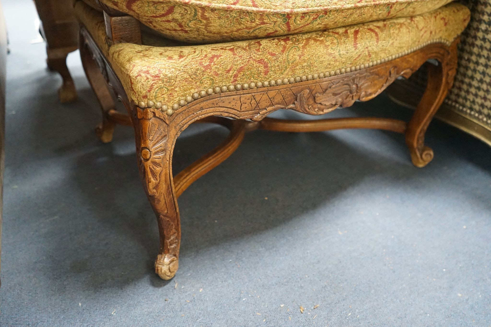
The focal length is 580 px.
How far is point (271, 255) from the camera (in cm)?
126.8
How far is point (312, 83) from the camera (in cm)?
116.2
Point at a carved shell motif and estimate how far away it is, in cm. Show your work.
Location: (151, 149)
Opposite edges: (150, 111), (152, 194)
Size in the image = √((152 − 150)² + (194 − 111)²) = 83 px
Actual size ≈ 15.0 cm
Depth = focal length × actual size / size in the image = 580 × 15.0 / 83 = 104.8 cm
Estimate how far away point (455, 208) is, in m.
1.422
